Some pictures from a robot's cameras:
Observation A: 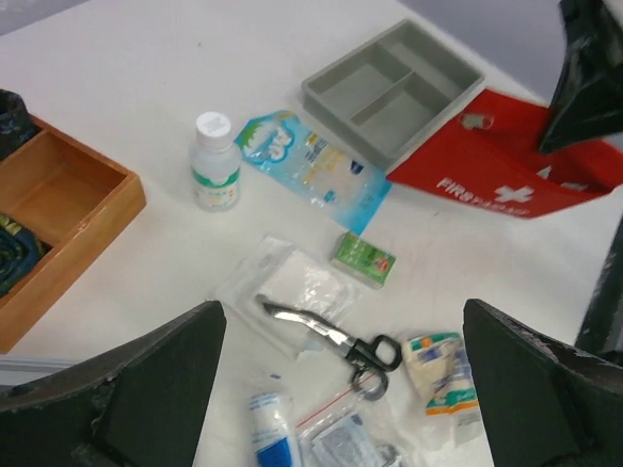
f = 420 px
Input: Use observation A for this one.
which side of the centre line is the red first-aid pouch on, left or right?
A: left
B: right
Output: B
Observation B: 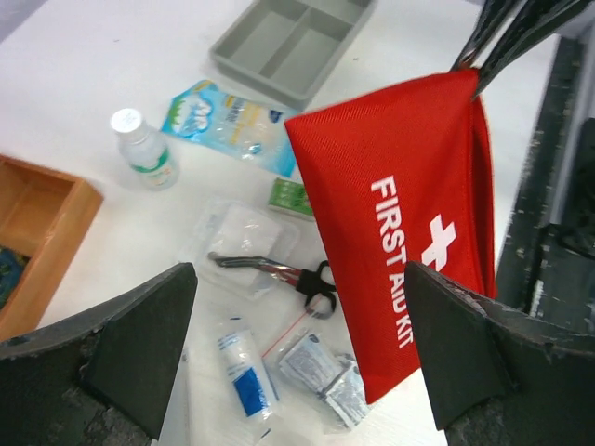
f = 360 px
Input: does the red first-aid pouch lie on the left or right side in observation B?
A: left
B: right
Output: B
